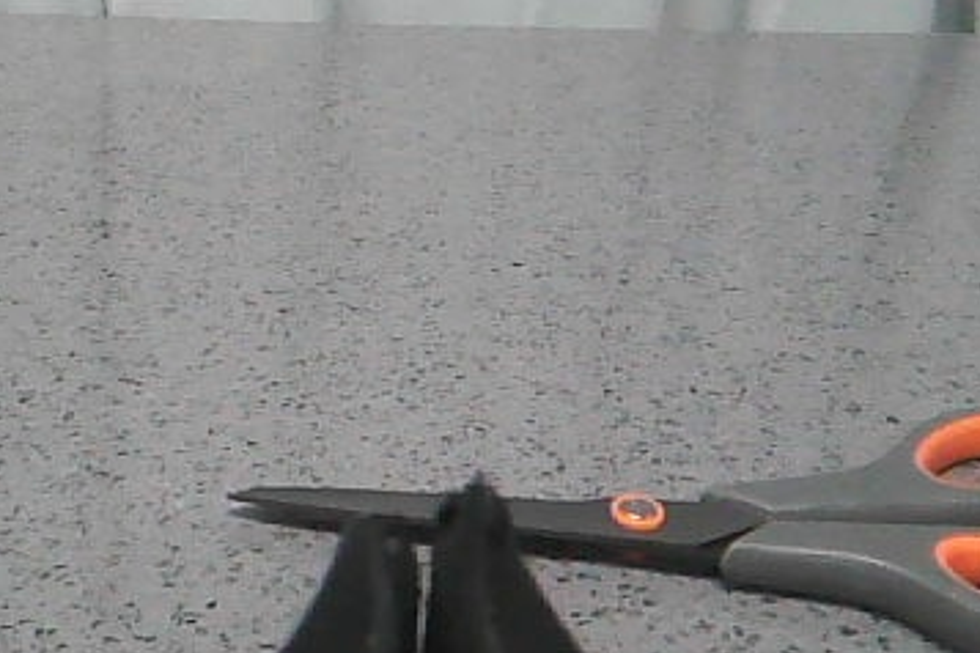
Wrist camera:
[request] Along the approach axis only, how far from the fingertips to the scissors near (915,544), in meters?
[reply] approximately 0.12 m
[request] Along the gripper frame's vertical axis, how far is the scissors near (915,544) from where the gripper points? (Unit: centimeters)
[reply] down: 8 cm
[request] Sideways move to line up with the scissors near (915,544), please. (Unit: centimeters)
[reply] right: 10 cm
